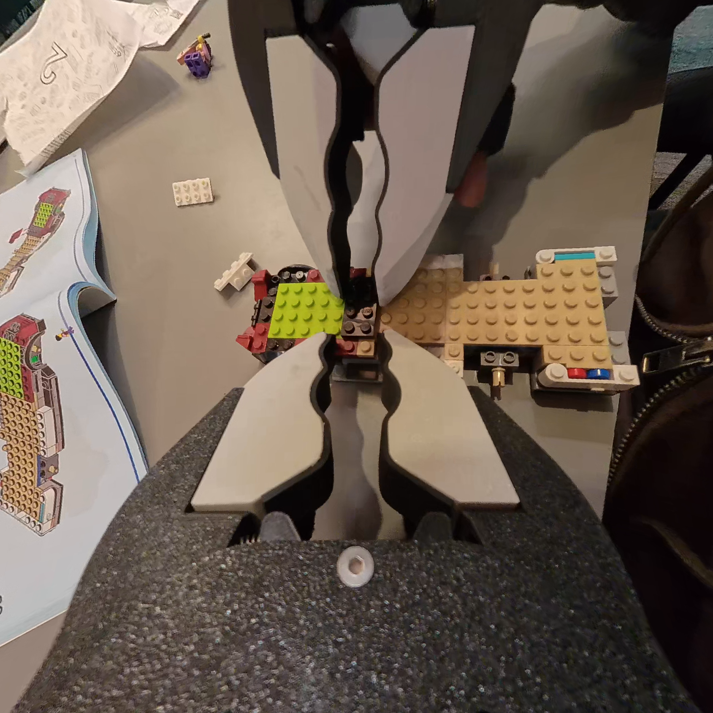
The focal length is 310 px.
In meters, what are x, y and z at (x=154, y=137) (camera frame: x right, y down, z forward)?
(-0.183, -0.198, 0.280)

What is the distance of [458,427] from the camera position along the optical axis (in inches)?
3.16

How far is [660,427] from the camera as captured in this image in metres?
0.121

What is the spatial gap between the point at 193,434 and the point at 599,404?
16.3 centimetres

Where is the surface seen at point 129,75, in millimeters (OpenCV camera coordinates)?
(-240, -297, 327)

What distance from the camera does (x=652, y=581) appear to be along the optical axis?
11.1 cm

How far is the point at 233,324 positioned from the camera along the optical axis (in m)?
0.194

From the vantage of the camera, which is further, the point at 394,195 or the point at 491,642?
the point at 394,195

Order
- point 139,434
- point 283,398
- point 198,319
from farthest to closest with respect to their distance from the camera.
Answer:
1. point 198,319
2. point 139,434
3. point 283,398

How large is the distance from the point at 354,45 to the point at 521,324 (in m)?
0.122

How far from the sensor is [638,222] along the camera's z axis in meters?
0.164

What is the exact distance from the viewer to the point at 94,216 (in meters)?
0.249

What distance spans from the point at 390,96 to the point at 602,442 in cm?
15.8

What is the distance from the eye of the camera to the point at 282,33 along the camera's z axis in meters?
0.099

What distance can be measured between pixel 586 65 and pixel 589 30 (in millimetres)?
38

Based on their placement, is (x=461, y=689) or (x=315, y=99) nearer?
(x=461, y=689)

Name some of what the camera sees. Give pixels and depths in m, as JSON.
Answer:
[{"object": "tiny purple brick build", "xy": [196, 58], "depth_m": 0.285}, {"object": "grey desk", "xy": [171, 270], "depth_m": 0.220}, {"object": "long brick-built model", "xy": [487, 313], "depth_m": 0.141}]

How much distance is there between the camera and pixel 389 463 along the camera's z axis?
71mm
